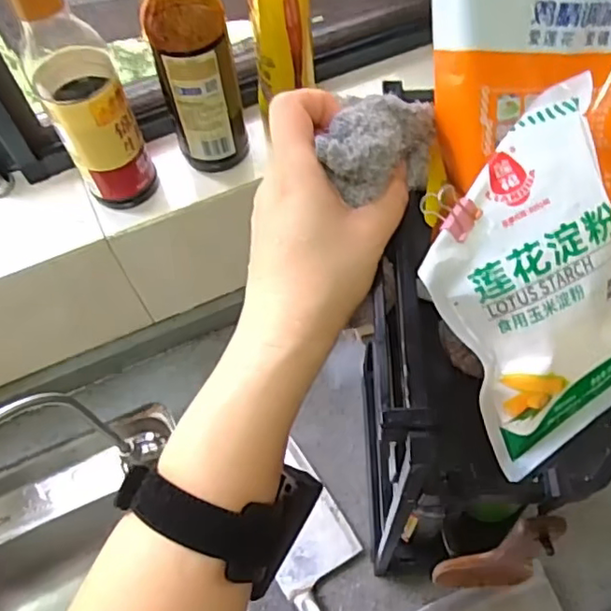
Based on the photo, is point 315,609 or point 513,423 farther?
point 315,609

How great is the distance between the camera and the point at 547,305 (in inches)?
11.30

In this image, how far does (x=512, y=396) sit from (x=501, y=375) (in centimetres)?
1.2

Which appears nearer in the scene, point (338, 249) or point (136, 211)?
point (338, 249)

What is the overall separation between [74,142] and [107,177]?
4.3 centimetres

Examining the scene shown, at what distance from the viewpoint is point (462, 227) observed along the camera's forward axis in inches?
11.39

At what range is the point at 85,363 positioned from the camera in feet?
2.299

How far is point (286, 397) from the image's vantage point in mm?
272

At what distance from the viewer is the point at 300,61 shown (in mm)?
514

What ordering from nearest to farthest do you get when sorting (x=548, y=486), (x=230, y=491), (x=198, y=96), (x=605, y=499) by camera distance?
(x=230, y=491)
(x=548, y=486)
(x=198, y=96)
(x=605, y=499)

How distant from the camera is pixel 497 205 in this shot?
29.1 centimetres

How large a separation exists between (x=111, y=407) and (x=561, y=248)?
579mm

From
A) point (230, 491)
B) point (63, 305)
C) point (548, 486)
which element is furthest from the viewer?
point (63, 305)

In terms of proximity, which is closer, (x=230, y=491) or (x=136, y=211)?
(x=230, y=491)

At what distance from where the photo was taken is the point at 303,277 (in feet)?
0.896

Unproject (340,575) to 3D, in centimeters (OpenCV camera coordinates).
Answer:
(3.5, 27.0, 58.0)

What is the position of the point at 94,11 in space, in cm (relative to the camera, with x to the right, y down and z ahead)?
(-17.8, -24.8, 53.6)

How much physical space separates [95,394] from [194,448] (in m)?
0.488

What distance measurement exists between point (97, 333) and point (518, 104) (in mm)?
602

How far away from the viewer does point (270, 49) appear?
51.1 cm

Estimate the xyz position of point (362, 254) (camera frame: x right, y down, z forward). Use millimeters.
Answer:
(28, -24, 288)

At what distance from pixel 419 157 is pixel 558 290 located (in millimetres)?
101

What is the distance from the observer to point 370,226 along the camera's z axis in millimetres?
290
